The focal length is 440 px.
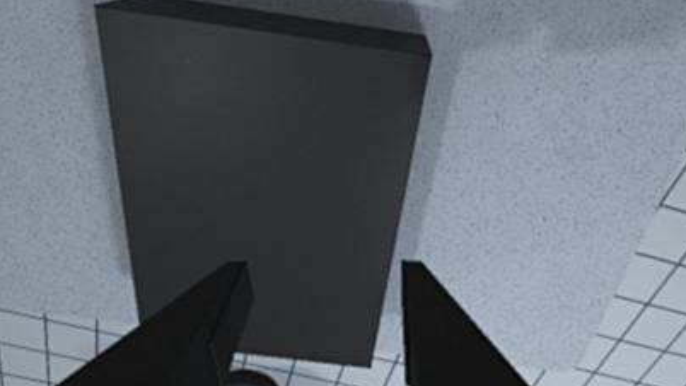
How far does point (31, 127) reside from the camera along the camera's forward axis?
0.330 m

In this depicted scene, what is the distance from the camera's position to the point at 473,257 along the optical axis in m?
0.353

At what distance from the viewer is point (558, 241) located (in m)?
0.337

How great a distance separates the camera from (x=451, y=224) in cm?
33.8

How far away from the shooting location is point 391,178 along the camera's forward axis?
26.3 centimetres

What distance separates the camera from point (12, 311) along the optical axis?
17.08 inches

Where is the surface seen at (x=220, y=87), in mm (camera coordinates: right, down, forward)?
(-65, -58, 244)

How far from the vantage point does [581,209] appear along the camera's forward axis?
1.049 ft

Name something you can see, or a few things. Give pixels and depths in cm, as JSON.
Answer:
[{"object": "box", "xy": [263, 163], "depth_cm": 26.7}]

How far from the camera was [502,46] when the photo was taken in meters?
0.264

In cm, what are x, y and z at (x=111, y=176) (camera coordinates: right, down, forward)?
(-16.9, -1.4, 34.5)
